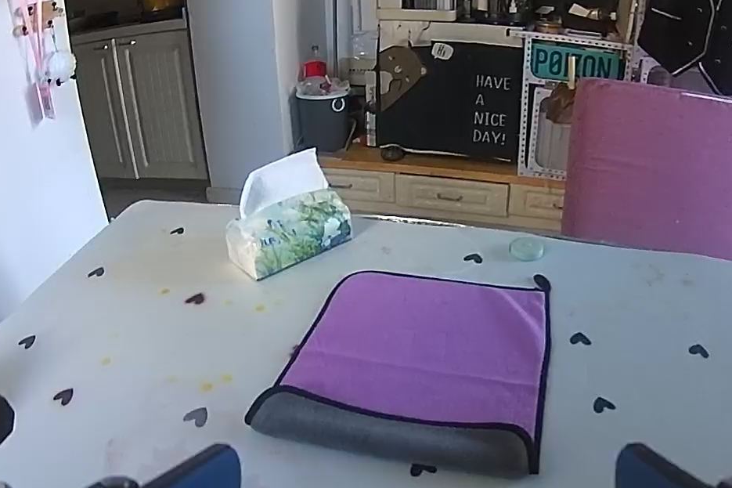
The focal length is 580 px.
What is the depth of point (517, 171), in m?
2.357
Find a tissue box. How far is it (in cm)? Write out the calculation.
Pixel: (296, 229)
Endpoints: (229, 257), (346, 207)
Span in pixels = sqrt((346 - 229)^2 + (257 - 207)^2) = 127 px
True span ≈ 19.1 cm
Distance = focal length * true span / span in pixels = 580 * 19.1 / 127 = 87.2 cm
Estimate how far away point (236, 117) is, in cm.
242.3
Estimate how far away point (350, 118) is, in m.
2.537
